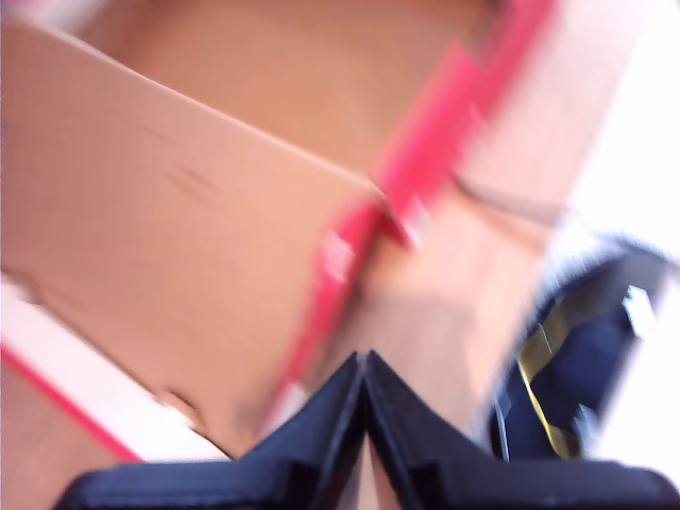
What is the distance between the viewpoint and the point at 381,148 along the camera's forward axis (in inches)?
15.12

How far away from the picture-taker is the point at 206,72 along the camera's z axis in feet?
1.50

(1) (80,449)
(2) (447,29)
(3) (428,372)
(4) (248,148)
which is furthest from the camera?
(2) (447,29)

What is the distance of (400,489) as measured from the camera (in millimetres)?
82

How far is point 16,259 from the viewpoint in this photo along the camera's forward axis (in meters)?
0.39

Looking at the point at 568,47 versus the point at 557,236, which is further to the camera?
the point at 568,47

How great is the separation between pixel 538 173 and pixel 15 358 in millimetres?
391

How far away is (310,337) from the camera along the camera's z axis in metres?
0.28

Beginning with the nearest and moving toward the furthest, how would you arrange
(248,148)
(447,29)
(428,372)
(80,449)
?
(248,148)
(428,372)
(80,449)
(447,29)

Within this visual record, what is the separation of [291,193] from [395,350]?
128 mm

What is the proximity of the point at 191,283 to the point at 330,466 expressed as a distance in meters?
0.25

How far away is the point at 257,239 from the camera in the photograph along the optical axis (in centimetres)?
28.5

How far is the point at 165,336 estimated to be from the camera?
0.32 m

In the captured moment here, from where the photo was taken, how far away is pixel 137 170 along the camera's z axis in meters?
0.32

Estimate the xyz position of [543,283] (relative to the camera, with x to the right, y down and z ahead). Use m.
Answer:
(0.127, 0.012, 0.319)

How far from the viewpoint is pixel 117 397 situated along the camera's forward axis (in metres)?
0.32

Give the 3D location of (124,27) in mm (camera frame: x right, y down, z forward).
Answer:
(-208, -218, 442)

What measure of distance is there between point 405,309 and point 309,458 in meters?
0.26

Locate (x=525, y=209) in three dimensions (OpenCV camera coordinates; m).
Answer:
(0.123, -0.039, 0.341)

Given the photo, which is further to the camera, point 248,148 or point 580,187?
point 580,187

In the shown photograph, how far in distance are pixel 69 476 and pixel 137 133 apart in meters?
0.25

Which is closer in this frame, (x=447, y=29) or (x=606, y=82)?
(x=606, y=82)

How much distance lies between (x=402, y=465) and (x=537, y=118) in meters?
0.35
